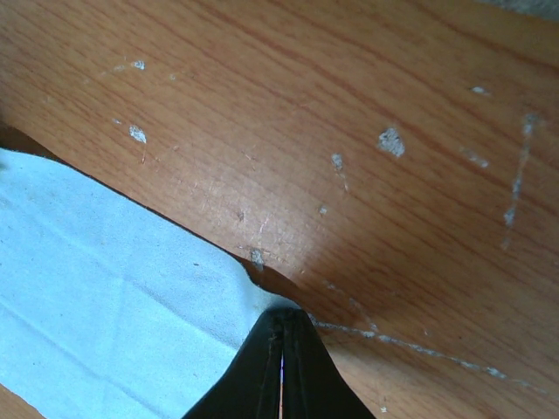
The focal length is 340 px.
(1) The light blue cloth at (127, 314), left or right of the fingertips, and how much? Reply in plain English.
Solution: Close to 2.2 inches left.
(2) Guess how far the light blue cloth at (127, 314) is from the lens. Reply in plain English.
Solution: Looks like 4.7 inches.
